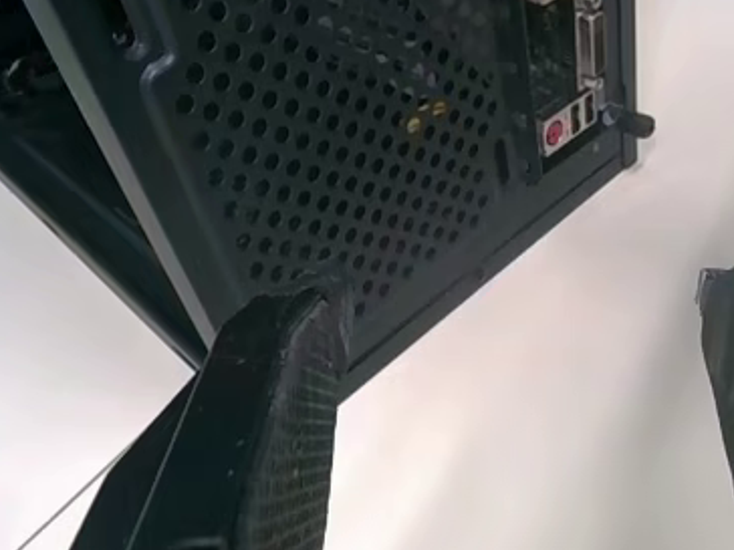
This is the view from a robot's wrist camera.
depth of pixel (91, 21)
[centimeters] 16.6 cm.
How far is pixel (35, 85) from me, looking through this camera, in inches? 19.2 in.
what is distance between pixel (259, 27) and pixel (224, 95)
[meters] 0.018 m.
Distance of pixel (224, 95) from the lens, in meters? 0.191 m.
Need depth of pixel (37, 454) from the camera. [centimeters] 28.5 cm.
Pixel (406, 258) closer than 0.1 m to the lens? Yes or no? No.
